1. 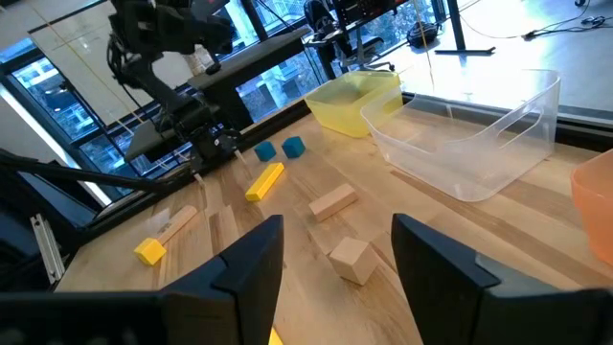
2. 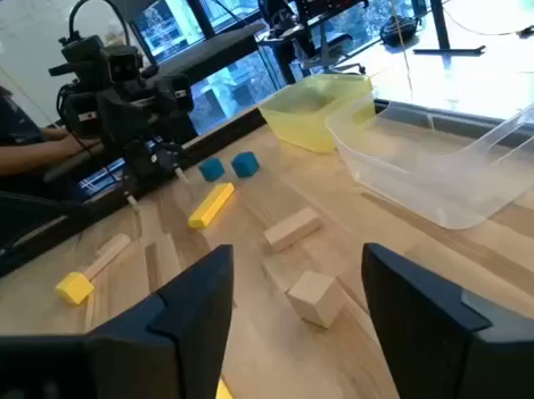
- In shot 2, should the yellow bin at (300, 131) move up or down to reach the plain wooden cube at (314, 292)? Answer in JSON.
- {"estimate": "down"}
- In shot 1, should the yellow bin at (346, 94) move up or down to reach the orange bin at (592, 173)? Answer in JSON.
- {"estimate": "down"}
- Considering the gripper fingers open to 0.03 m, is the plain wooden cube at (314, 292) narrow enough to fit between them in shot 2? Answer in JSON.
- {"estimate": false}
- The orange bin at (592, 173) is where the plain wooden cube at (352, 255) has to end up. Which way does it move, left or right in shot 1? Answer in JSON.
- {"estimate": "right"}
